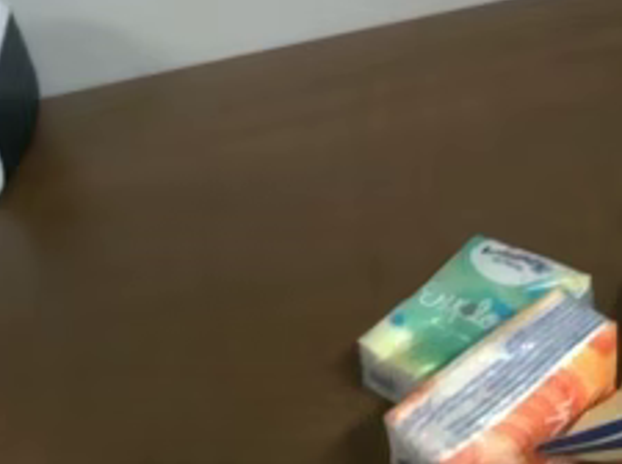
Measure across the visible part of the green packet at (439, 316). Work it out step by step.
True size ≈ 7.9 cm
Edge pixels: (360, 358), (549, 260)
Size in pixels = √((549 − 360)² + (358 − 260)²) = 213 px
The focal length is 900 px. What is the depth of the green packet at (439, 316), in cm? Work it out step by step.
Distance from the camera = focal length × true size / size in pixels = 900 × 7.9 / 213 = 33.4 cm
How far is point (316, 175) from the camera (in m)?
0.475
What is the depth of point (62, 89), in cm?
65.1
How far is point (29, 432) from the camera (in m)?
0.357
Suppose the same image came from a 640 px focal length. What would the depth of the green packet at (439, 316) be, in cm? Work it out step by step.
Distance from the camera = focal length × true size / size in pixels = 640 × 7.9 / 213 = 23.7 cm
